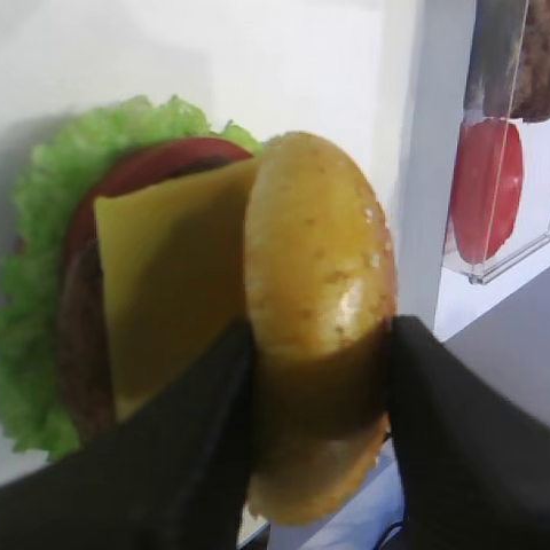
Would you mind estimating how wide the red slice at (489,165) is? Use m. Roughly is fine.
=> About 0.04 metres
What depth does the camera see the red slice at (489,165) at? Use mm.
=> About 294 millimetres
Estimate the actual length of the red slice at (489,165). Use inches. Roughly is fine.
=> About 3 inches
